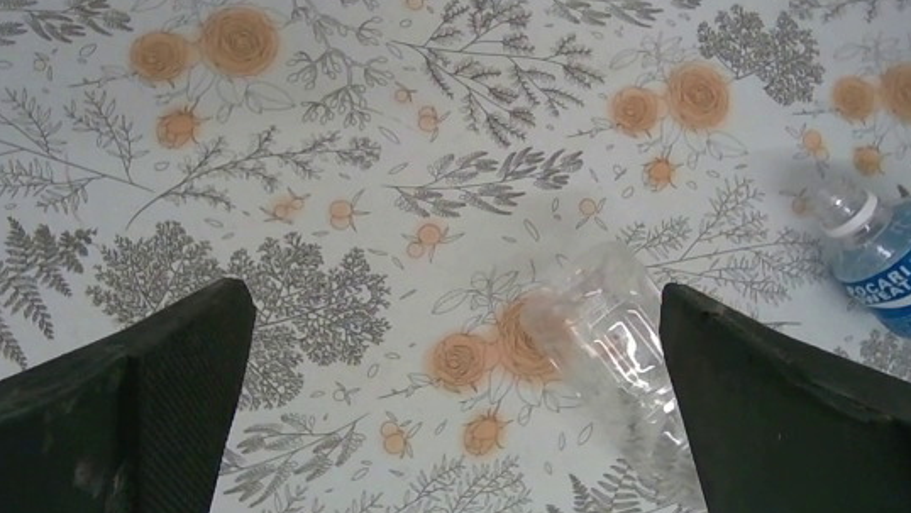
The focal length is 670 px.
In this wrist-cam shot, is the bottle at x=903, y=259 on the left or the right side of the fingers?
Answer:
right
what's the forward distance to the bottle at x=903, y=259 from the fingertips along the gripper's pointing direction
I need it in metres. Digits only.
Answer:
0.118
